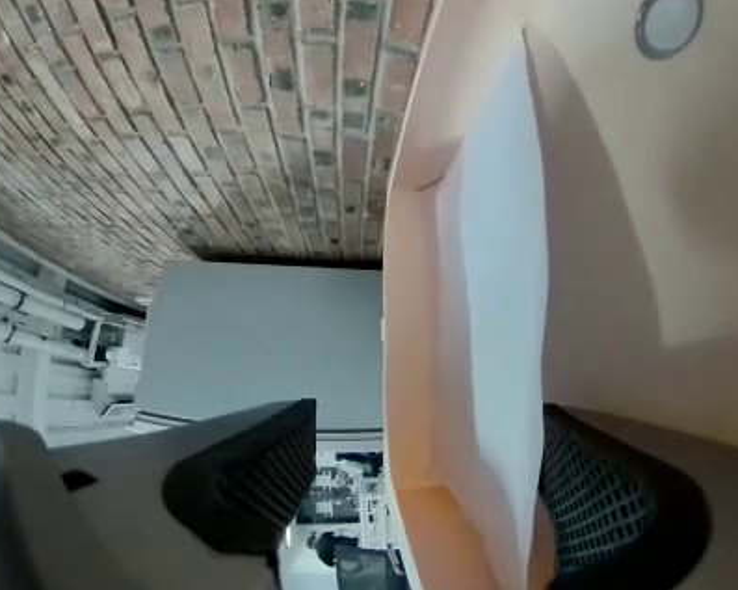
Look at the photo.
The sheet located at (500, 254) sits 117 millimetres from the camera.
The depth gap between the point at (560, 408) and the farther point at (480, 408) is 53 millimetres.
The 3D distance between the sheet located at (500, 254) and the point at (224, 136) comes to 580 millimetres.
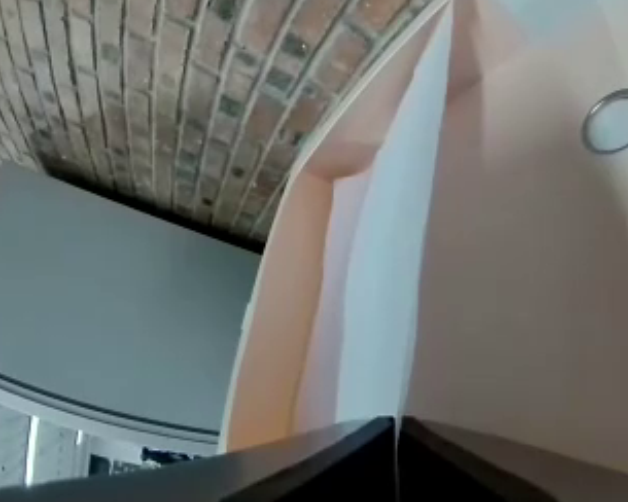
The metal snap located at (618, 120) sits 74 millimetres from the camera.
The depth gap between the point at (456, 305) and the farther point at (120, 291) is 634 millimetres.
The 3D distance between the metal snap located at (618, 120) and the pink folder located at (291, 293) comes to 222 millimetres.
